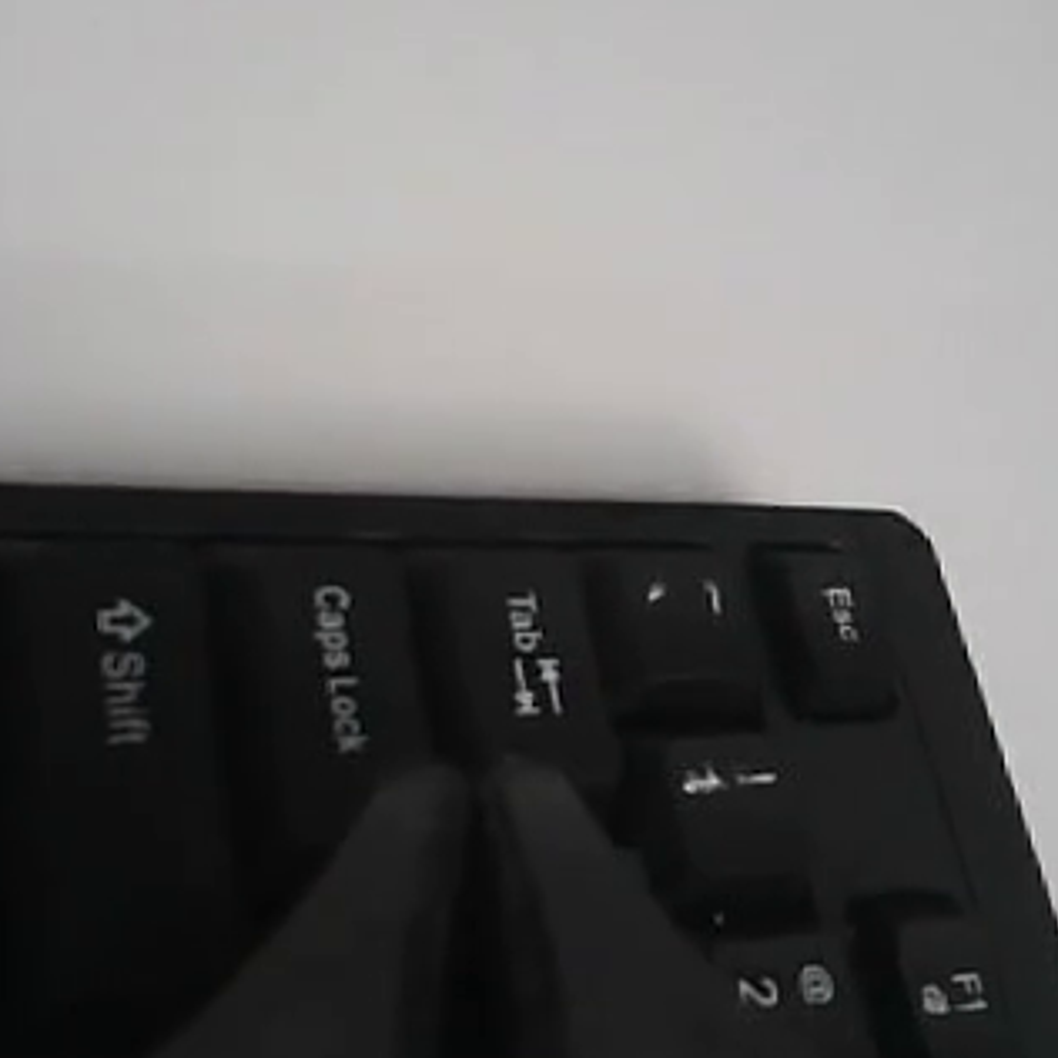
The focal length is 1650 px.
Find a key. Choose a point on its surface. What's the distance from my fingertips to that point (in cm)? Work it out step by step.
Where the fingertips would meet: at (471, 970), depth ≈ 12.0 cm
Key: at (677, 647), depth ≈ 15.9 cm
Ahead = object depth - fingertip depth = 15.9 - 12.0 = 3.9 cm
Right of the fingertips ≈ 2.0 cm
Down from the fingertips ≈ -2.0 cm
Distance = sqrt(ahead^2 + right^2 + down^2) = sqrt(3.9^2 + 2.0^2 + (-2.0)^2) = 4.8 cm
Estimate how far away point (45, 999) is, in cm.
12.0
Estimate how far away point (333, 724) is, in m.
0.139
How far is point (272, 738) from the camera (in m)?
0.137
